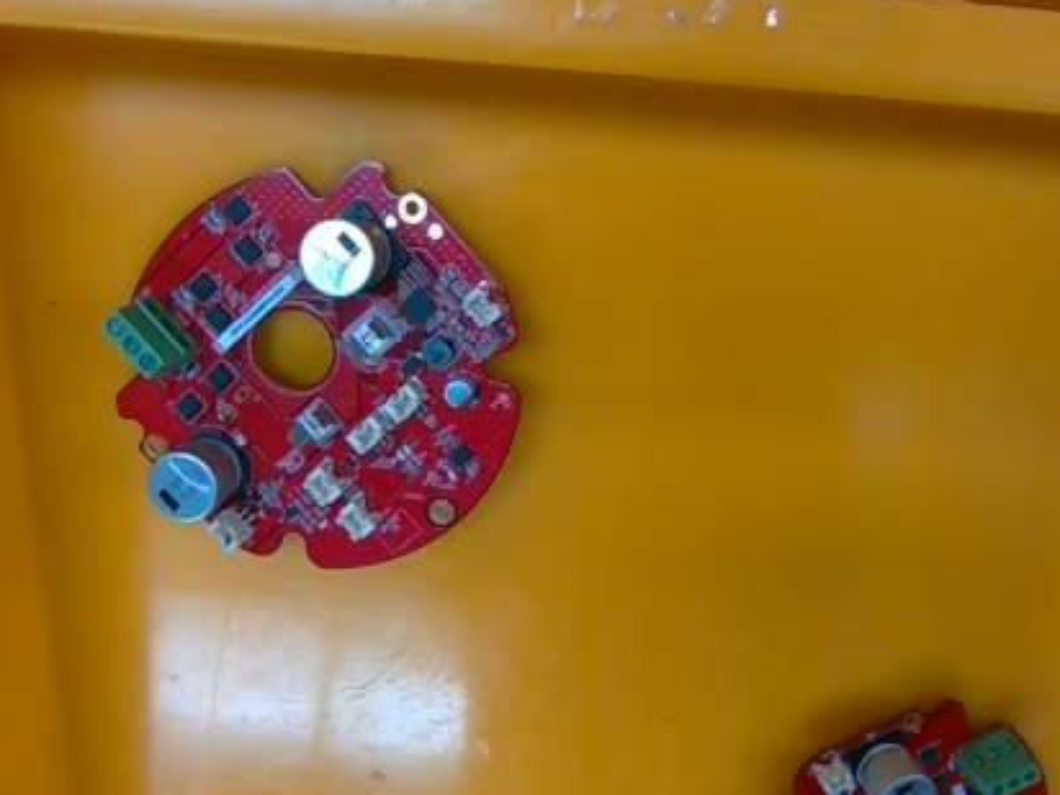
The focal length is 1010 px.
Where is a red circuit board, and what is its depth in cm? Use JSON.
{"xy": [420, 477], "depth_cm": 23.4}
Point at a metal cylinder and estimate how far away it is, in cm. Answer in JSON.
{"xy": [894, 780], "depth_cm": 26.0}
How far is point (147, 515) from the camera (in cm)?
25.2
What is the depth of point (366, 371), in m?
0.228
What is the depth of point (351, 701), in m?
0.273
